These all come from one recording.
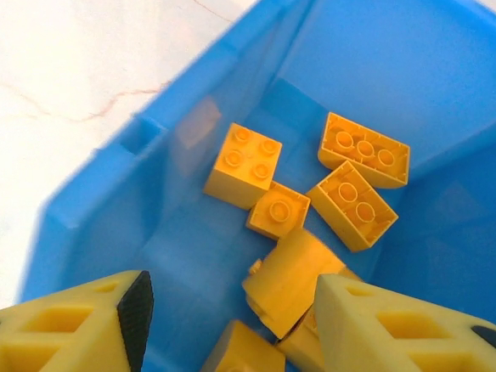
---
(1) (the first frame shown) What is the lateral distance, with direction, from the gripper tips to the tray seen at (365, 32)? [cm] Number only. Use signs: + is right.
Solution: +8.1
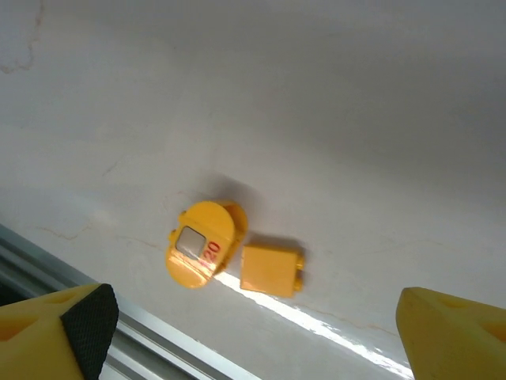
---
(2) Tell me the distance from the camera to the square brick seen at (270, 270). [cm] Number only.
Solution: 21.2
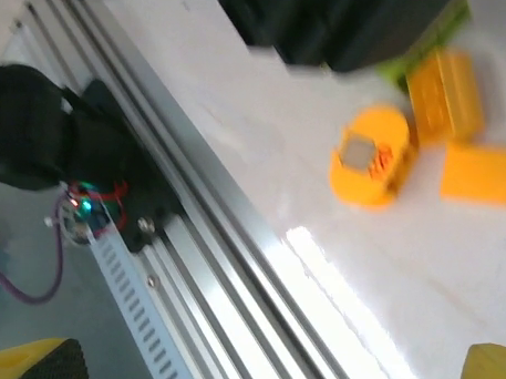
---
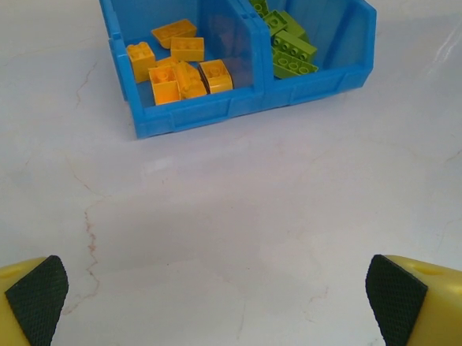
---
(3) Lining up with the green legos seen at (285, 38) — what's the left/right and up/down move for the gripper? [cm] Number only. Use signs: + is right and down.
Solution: [+10.7, -3.2]
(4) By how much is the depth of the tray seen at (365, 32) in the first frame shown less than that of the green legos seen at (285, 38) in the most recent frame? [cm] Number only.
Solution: 25.8
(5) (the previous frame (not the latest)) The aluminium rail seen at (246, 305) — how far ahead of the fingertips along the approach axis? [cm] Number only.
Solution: 20.0
